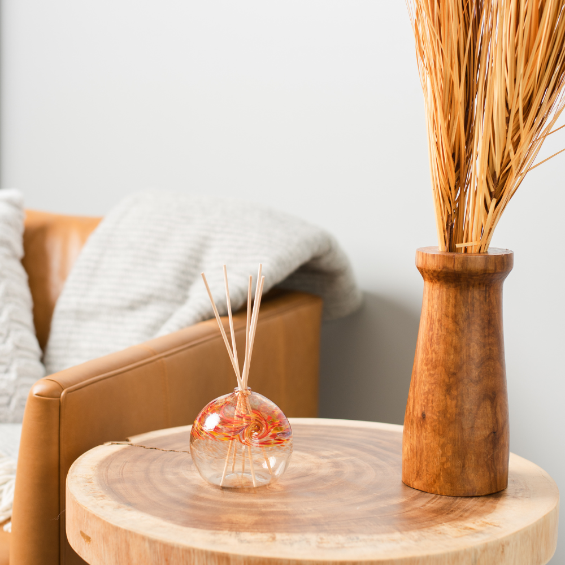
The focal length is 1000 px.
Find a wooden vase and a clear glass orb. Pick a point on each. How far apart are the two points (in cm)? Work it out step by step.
Wooden vase: pixel (458, 378), depth ≈ 108.4 cm
Clear glass orb: pixel (241, 440), depth ≈ 112.6 cm
Gap in the image plane ≈ 24.9 cm
Depth gap = 112.6 − 108.4 = 4.2 cm
Distance = √(gap in the image plane² + depth gap²) = √(24.9² + 4.2²) = 25.3 cm
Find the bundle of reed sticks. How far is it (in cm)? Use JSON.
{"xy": [247, 364], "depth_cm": 116.0}
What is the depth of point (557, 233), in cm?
156.9
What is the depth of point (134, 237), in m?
1.720
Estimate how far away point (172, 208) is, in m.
1.733
